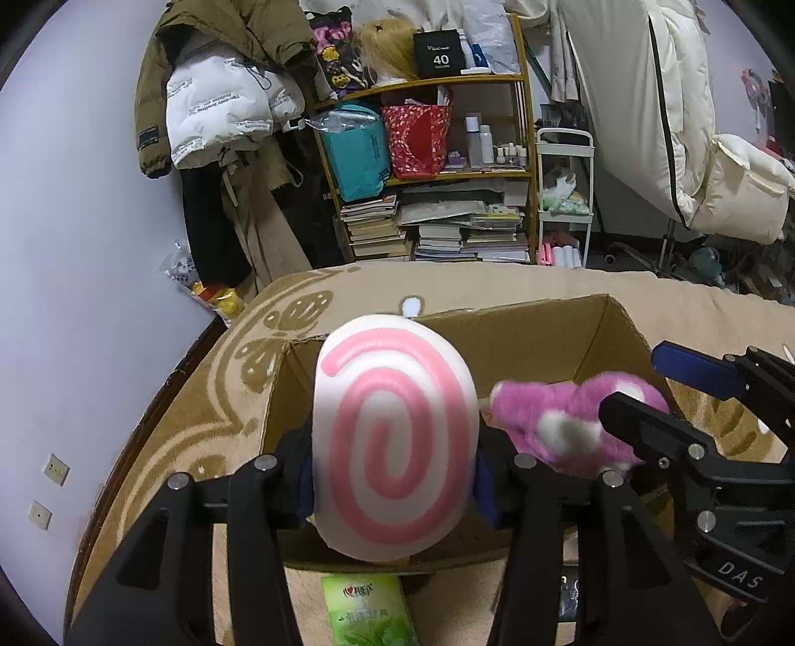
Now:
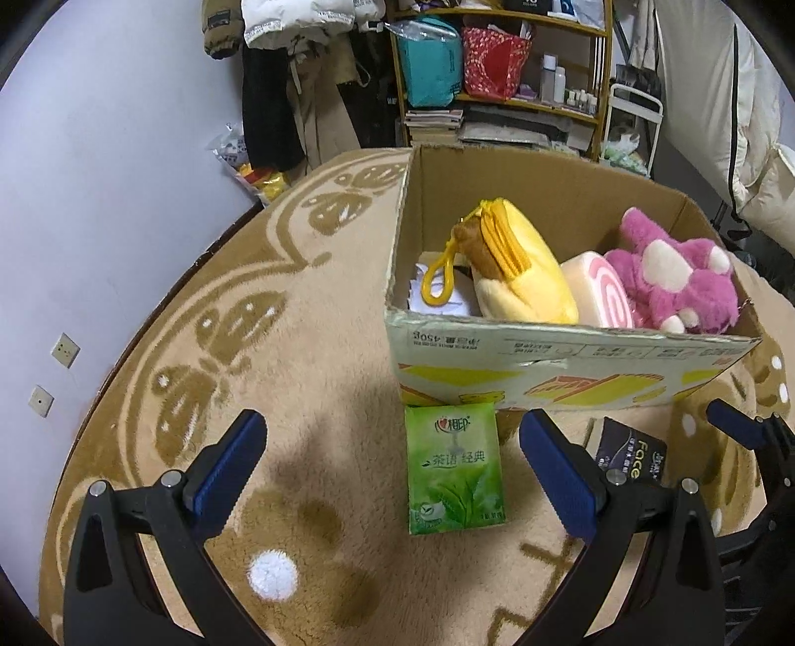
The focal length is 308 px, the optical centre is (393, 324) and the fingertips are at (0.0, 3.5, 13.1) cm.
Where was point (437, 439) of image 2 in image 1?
[347, 602]
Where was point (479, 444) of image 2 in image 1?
[382, 604]
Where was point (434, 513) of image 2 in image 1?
out of view
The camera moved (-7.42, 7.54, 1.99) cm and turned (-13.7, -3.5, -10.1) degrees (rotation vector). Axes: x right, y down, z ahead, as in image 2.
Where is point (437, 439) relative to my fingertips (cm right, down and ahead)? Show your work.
In image 1: (347, 602)
Lens distortion: too large to triangulate
Depth by eye ~ 16.0 cm
Right of the camera ~ 2.5 cm
Down from the camera ~ 6.3 cm
From the fingertips = (right, down, depth) - fingertips = (2.5, 6.3, 16.0) - (0.0, 3.5, 13.1) = (2.5, 2.8, 2.9) cm
Between the fingers? no
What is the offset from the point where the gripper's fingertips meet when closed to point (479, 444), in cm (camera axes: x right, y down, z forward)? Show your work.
In image 1: (382, 604)
Lens distortion: too large to triangulate
Depth by eye ~ 15.7 cm
Right of the camera ~ 4.8 cm
Down from the camera ~ 6.7 cm
From the fingertips = (right, down, depth) - fingertips = (4.8, 6.7, 15.7) - (0.0, 3.5, 13.1) = (4.8, 3.2, 2.6) cm
Between the fingers? no
